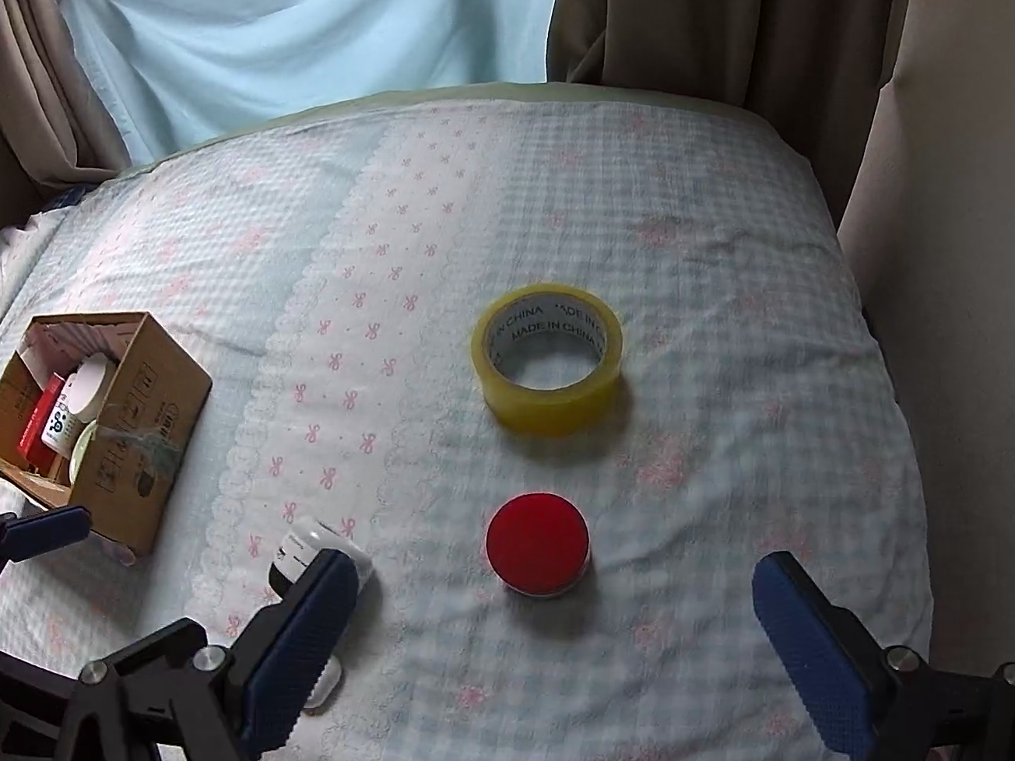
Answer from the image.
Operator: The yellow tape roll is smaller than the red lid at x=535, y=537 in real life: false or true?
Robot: False.
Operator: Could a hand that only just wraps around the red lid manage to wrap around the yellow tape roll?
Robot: No.
